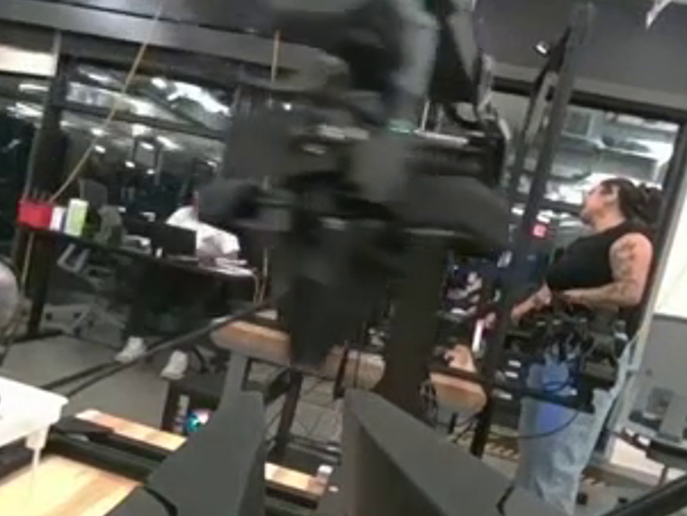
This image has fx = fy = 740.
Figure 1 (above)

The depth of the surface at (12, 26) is four hundred sixty-two centimetres.
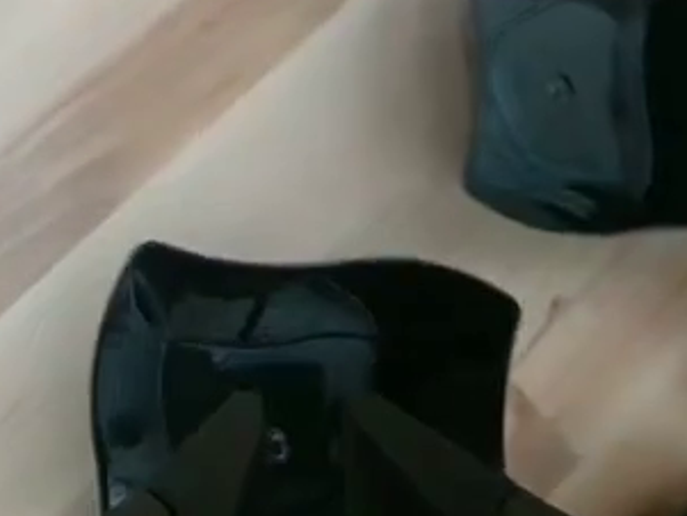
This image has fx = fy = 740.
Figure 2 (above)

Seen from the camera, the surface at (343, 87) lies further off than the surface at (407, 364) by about five centimetres.
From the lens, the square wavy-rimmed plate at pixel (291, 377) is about fourteen centimetres away.
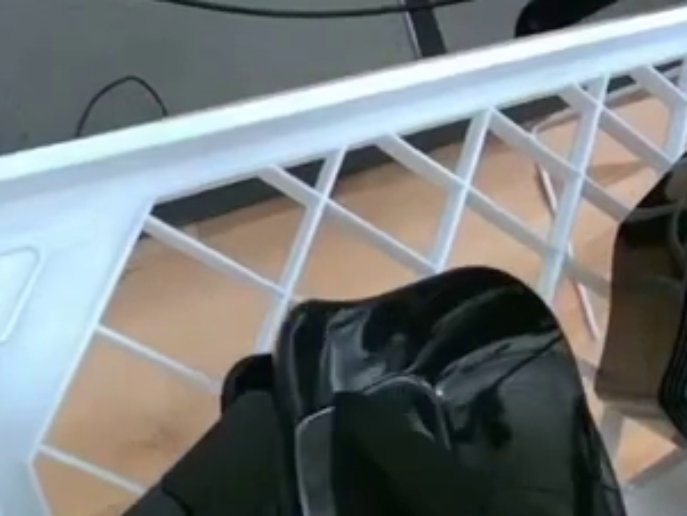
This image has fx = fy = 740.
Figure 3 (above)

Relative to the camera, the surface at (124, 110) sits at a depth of one hundred nineteen centimetres.
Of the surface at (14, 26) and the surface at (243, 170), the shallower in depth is the surface at (243, 170).
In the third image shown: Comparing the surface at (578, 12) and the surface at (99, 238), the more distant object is the surface at (578, 12).
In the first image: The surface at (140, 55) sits four hundred sixty-one centimetres from the camera.
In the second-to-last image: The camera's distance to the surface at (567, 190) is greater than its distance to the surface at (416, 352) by three centimetres.
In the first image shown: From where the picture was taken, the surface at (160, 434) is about ninety centimetres away.
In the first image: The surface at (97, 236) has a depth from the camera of four hundred twenty-four centimetres.
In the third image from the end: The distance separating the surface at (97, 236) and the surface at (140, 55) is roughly one hundred twenty-one centimetres.
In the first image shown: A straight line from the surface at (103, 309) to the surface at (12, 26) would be one hundred ninety-six centimetres long.
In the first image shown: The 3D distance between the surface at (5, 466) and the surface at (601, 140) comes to four hundred three centimetres.
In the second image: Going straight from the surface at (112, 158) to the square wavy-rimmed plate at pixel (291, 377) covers seven centimetres.
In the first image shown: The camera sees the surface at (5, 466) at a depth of sixty-nine centimetres.
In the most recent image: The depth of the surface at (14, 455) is thirteen centimetres.
